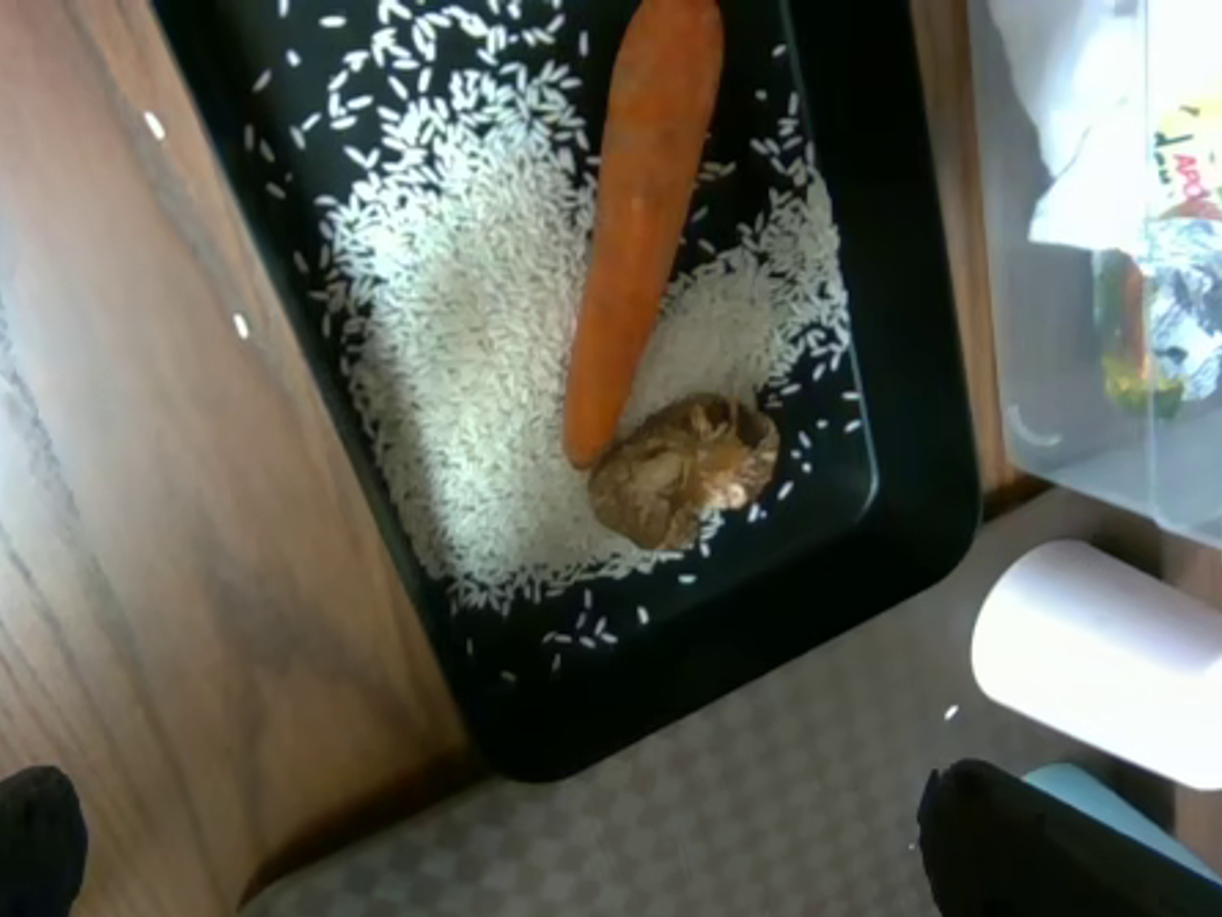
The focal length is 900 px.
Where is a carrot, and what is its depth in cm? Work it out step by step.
Location: (674, 45)
Endpoints: (596, 224), (677, 240)
Apparent size = sqrt((677 - 596)^2 + (240 - 224)^2) = 83 px
True size ≈ 2.3 cm
Distance from the camera = focal length * true size / apparent size = 900 * 2.3 / 83 = 24.9 cm
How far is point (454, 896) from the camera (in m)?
0.33
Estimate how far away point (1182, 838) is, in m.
0.47
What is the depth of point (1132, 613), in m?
0.33
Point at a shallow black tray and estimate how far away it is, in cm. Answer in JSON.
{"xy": [808, 572], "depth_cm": 32.6}
